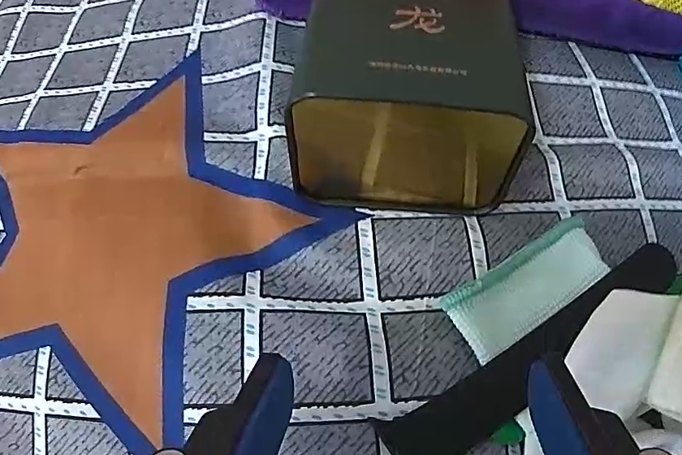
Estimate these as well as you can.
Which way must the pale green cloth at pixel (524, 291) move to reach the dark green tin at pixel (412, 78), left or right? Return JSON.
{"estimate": "left"}
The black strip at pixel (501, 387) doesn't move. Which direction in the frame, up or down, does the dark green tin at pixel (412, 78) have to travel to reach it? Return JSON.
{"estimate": "down"}
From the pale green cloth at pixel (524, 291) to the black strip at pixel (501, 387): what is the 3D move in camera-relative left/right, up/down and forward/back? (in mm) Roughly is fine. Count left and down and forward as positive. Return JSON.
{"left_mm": 11, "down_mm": 31, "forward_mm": -19}
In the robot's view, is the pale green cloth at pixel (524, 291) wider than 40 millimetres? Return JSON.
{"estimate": false}
